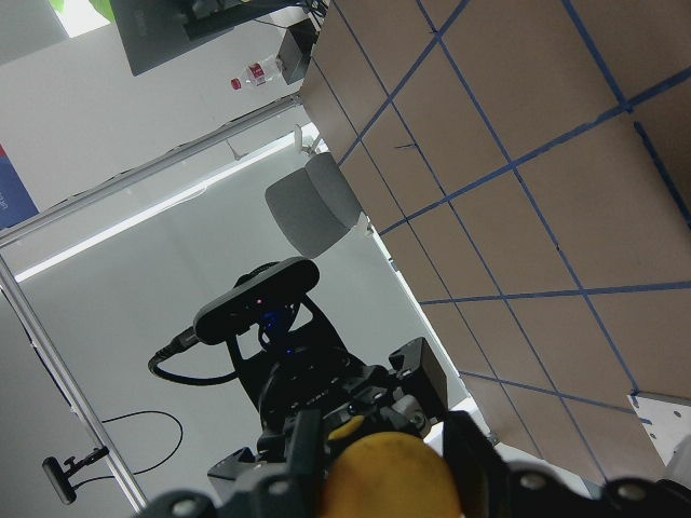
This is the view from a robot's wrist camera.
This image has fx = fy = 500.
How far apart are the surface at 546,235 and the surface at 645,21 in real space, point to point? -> 38.4 centimeters.
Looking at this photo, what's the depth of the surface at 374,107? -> 111.5 centimeters.
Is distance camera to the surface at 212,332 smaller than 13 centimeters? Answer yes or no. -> No.
